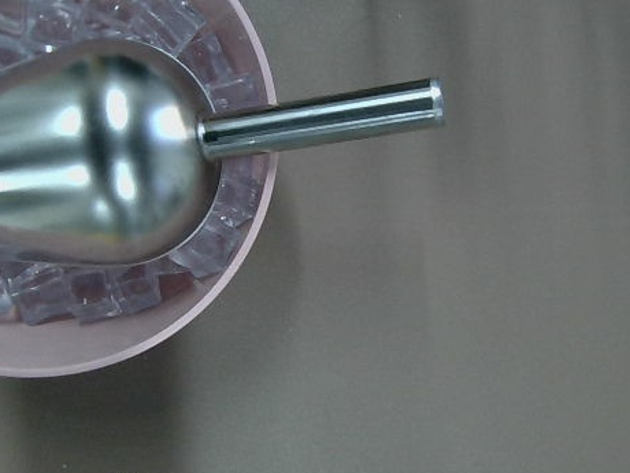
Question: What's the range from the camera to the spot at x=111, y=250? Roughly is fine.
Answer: 0.26 m

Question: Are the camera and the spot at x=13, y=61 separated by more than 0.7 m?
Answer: no

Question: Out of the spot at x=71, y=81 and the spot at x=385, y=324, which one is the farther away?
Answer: the spot at x=385, y=324

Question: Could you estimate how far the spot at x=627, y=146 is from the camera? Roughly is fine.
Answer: 0.37 m

